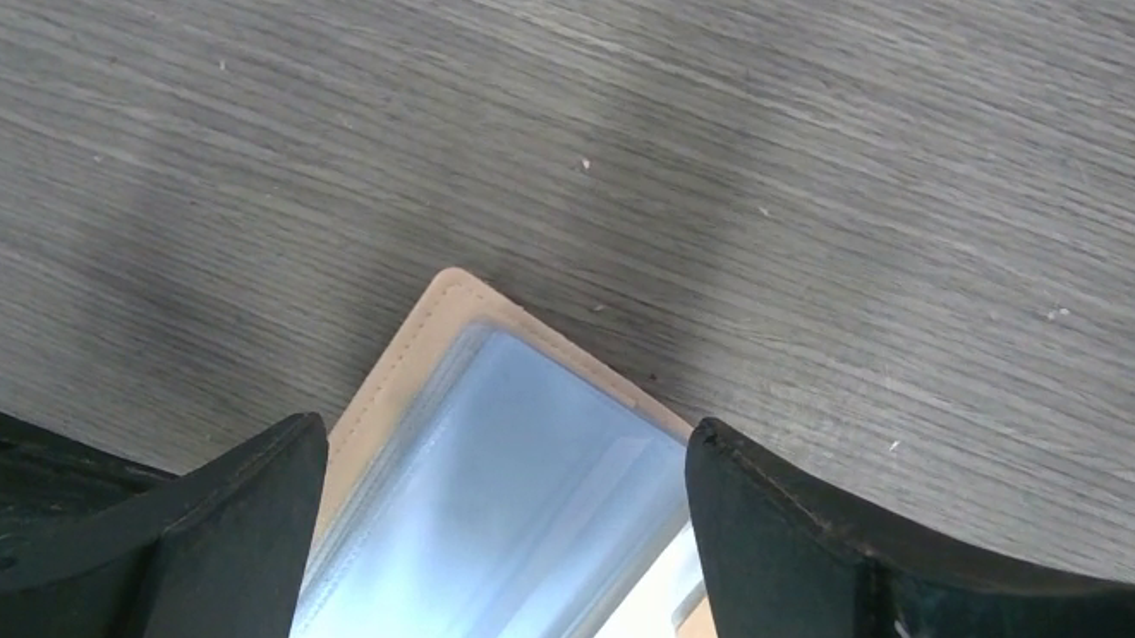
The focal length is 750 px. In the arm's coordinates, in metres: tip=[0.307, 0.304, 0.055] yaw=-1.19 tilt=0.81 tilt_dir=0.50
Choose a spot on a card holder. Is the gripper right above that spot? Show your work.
Card holder: at (500, 589)
Spot straight below the gripper: (509, 421)
Gap right in the picture ~ -0.003 m
Gap up in the picture ~ -0.042 m
Picture right, in the arm's axes = (cos(yaw), sin(yaw)) = (cos(-1.19), sin(-1.19)) = (0.372, -0.928)
Picture up, in the arm's axes = (-sin(yaw), cos(yaw)) = (0.928, 0.372)
Move = gap right * picture right + gap up * picture up = -0.003 * (0.372, -0.928) + (-0.042) * (0.928, 0.372) = (-0.040, -0.013) m
New position = tip + move = (0.307, 0.304) + (-0.040, -0.013) = (0.267, 0.291) m
Distance to move = sqrt((-0.040)**2 + (-0.013)**2) = 0.042 m
Lined up (within 0.02 m)? 0.042 >= 0.02, so no
